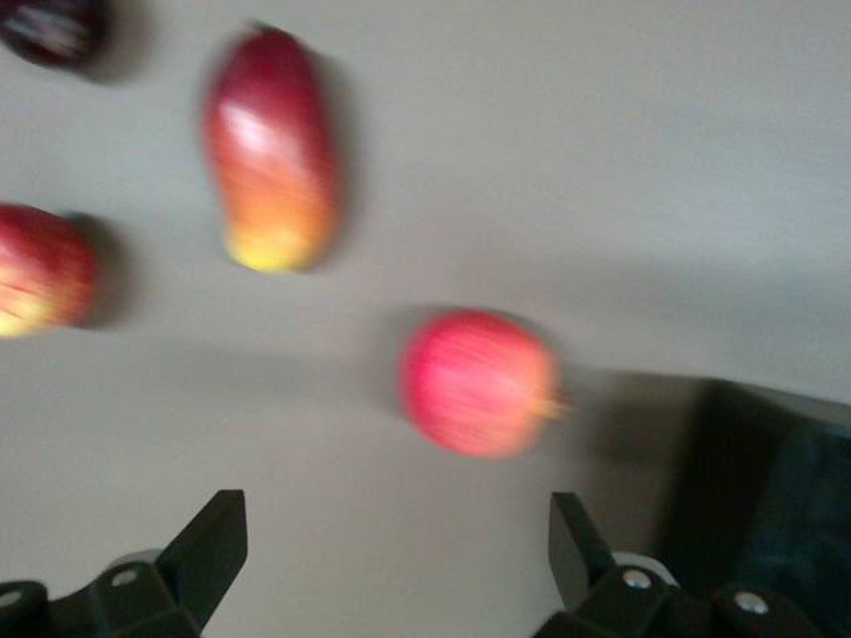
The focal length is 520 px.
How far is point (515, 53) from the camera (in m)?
0.282
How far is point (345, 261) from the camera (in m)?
0.311
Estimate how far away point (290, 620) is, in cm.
36.1
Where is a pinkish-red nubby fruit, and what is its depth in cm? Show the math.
Position in the image: (476, 382)
Edges: (427, 435), (529, 332)
Size in the image = sqrt((529 - 427)^2 + (435 - 332)^2) = 145 px
True size: about 7.5 cm
Distance = focal length * true size / size in the image = 520 * 7.5 / 145 = 26.9 cm
